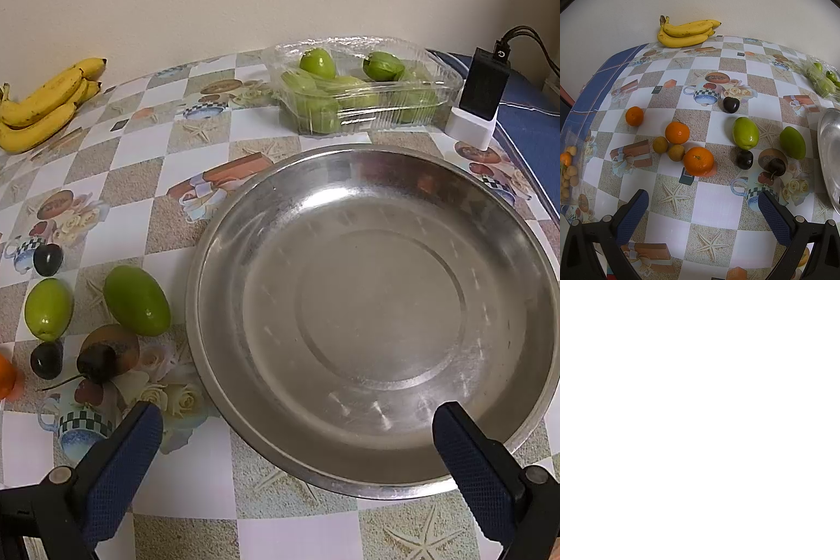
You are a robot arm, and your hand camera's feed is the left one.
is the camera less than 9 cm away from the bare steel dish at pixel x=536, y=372 no
